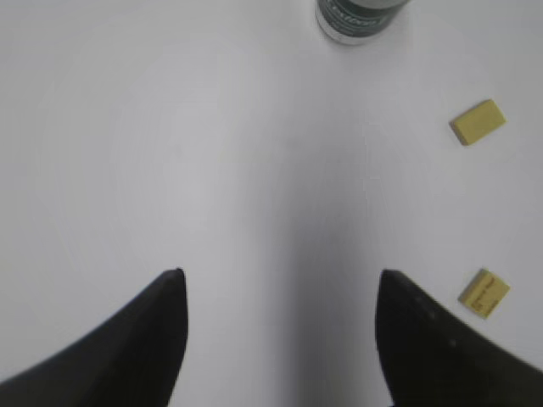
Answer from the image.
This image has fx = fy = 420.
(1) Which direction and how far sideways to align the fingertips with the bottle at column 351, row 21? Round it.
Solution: Right by 2 inches.
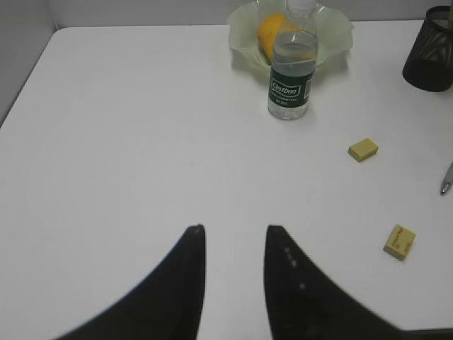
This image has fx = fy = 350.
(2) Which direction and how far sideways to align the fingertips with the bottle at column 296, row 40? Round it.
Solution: Right by 3 inches.
